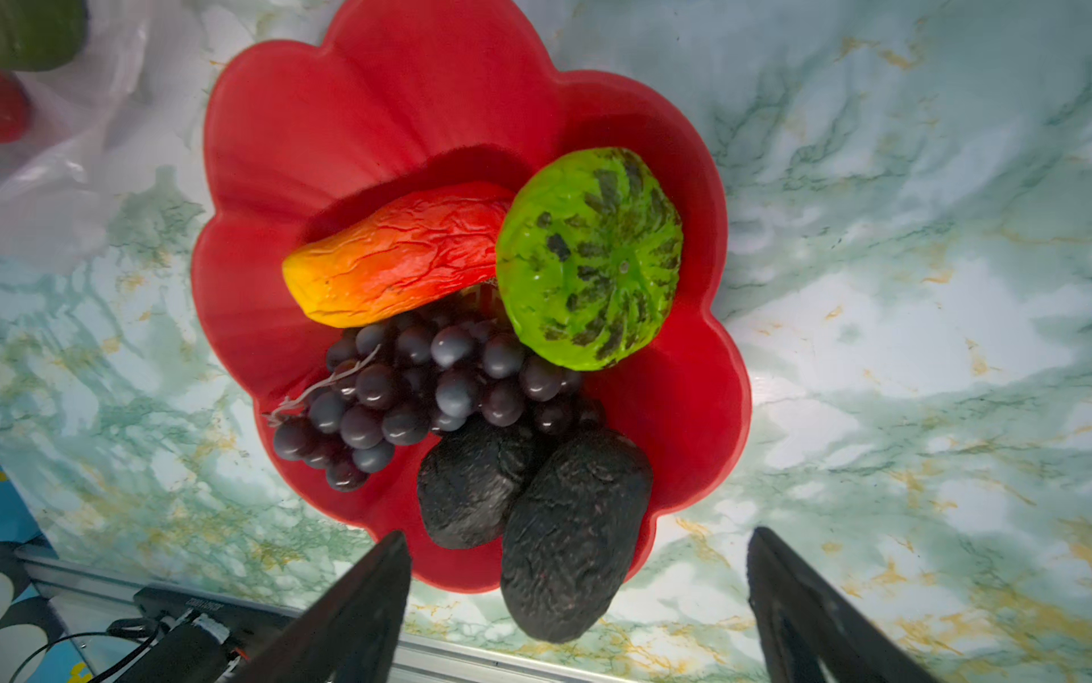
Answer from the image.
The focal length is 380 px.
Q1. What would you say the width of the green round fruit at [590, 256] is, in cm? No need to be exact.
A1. 6 centimeters

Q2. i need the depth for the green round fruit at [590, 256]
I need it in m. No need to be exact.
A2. 0.11 meters

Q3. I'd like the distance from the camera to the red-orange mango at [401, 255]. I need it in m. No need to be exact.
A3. 0.16 meters

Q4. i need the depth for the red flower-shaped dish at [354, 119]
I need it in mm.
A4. 156 millimeters

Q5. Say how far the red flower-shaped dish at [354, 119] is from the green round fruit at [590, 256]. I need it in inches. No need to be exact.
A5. 5 inches

